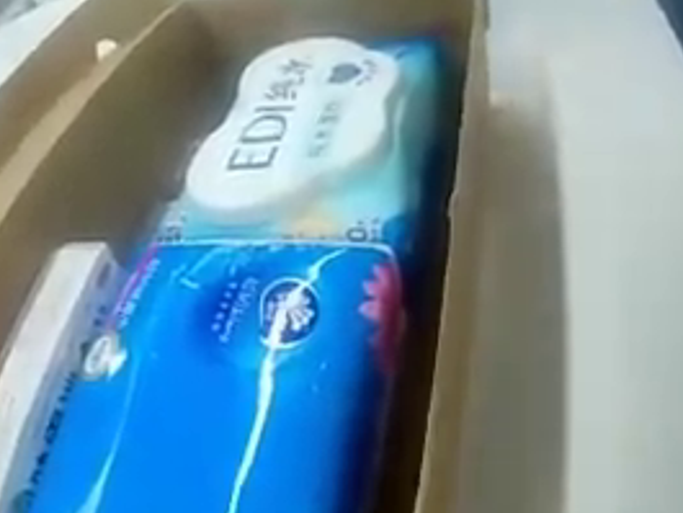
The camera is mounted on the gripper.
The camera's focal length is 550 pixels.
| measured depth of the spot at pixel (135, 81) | 9.3 inches |
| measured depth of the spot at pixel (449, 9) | 9.4 inches |
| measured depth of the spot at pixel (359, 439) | 5.1 inches |
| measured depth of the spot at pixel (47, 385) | 5.9 inches |
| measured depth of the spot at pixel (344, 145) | 7.3 inches |
